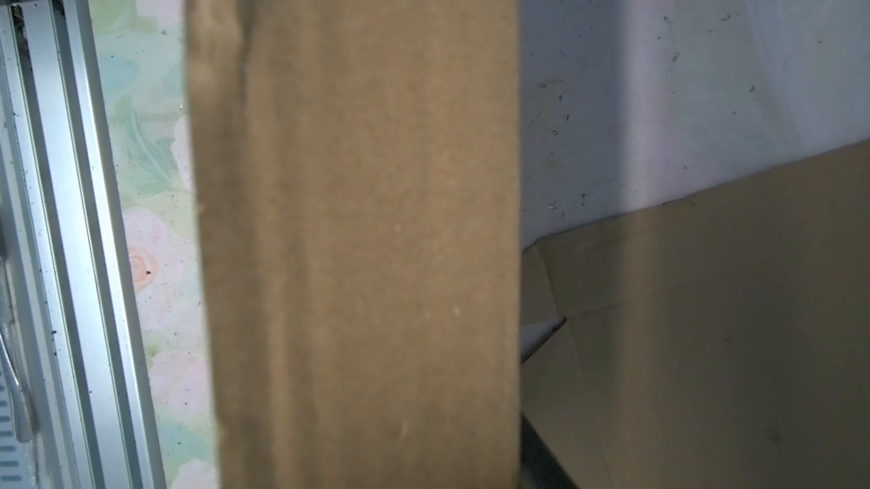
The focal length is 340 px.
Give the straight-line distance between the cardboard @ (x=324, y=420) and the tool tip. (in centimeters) 3.6 cm
